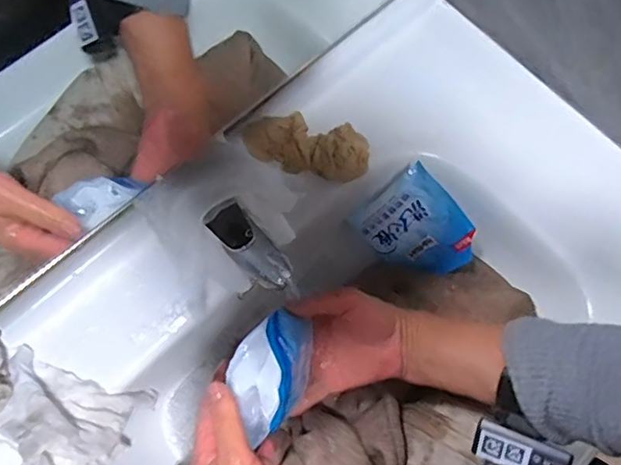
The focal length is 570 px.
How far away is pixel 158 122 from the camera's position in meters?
0.546

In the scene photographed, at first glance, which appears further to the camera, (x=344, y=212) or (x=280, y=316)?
(x=344, y=212)

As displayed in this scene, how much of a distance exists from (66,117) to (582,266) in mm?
571

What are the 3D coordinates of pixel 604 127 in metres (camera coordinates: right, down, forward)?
(0.322, -0.115, 0.636)

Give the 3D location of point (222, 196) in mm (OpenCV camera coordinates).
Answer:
(-64, -26, 408)

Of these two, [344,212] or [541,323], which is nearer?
[541,323]

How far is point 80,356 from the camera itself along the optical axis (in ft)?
1.741

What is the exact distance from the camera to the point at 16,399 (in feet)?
1.620

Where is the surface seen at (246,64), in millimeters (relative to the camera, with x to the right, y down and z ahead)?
(-74, -193, 656)

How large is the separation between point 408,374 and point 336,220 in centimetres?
22.0

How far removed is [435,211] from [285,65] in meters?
0.264

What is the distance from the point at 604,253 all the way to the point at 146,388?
0.500 metres

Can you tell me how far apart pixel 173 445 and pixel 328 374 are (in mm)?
217

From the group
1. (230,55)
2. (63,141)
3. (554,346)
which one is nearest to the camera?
(554,346)

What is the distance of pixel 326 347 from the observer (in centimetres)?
50.1

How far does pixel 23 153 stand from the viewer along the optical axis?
1.983 feet

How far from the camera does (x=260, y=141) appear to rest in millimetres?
595

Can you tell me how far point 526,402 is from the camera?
16.24 inches

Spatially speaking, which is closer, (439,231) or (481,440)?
(481,440)

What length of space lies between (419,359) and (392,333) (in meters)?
0.031

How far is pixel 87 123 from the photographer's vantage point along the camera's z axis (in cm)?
61.6

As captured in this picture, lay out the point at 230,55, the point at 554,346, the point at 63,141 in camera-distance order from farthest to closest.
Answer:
the point at 230,55 > the point at 63,141 > the point at 554,346

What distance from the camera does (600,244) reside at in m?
0.607
